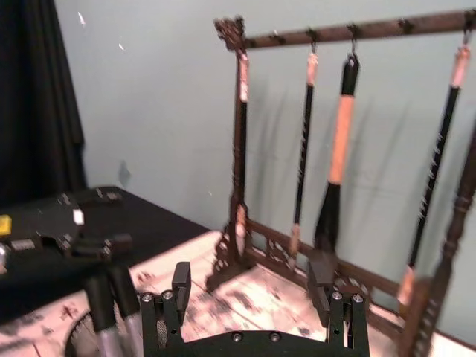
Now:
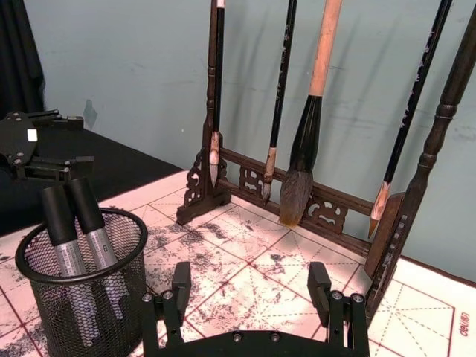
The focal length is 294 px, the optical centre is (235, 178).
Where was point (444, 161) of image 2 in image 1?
[472, 234]
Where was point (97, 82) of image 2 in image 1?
[132, 147]
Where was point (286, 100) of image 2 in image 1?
[309, 169]
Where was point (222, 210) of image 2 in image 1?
[249, 276]
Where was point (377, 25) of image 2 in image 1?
[390, 105]
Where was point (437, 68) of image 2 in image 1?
[453, 145]
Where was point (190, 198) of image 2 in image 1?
[219, 268]
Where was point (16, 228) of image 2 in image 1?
[58, 297]
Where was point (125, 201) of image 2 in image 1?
[156, 266]
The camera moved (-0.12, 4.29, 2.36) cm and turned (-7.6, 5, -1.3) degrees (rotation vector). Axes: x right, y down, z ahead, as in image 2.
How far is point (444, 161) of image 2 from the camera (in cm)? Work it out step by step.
In image 1: (472, 234)
Lens distortion: small
Corrected for the turn = (472, 234) rotated by (7.6, -5, 1.3) degrees = (428, 197)
Disparity in y = 197 − 161 = 36 px
Pixels from centre = 197 − 178 = 19 px
Depth = (focal length × move down − pixels from centre × move ahead) ÷ disparity = (294 × 4.29 − 19 × 2.36) ÷ 36 = (1261.26 − 44.84) ÷ 36 = 1216.42 ÷ 36 = 33.8 cm
